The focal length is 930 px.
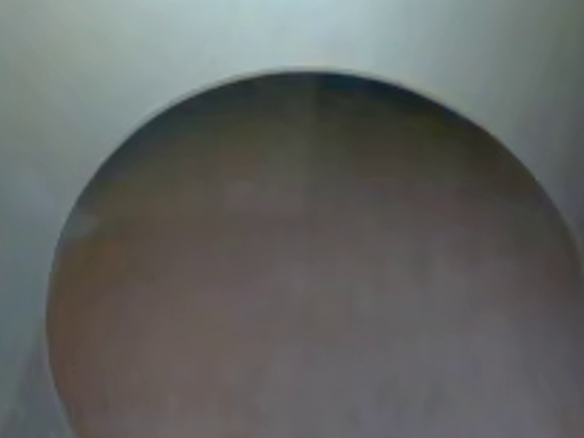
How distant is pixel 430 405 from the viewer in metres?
0.075

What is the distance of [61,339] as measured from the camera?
0.248 feet

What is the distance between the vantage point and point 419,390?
0.075m

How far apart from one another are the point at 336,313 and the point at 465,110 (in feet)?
0.062

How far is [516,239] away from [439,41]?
0.016 meters

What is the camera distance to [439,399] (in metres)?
0.075

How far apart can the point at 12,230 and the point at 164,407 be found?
18mm

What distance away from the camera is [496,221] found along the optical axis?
2.84 inches

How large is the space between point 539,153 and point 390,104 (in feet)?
0.039

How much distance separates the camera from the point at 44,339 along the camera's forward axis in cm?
7.6

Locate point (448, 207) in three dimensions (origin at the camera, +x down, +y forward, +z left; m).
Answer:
(-0.001, 0.073, -0.012)

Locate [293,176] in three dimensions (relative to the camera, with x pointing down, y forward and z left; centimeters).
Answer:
(-0.3, 7.3, 0.0)

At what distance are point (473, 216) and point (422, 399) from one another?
1.6cm

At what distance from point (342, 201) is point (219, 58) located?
0.046ft

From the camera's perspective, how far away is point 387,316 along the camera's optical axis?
74mm

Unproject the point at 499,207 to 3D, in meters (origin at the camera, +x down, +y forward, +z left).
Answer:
(-0.001, 0.072, -0.016)

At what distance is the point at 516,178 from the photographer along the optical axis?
71mm

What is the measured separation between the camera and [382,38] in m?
0.070
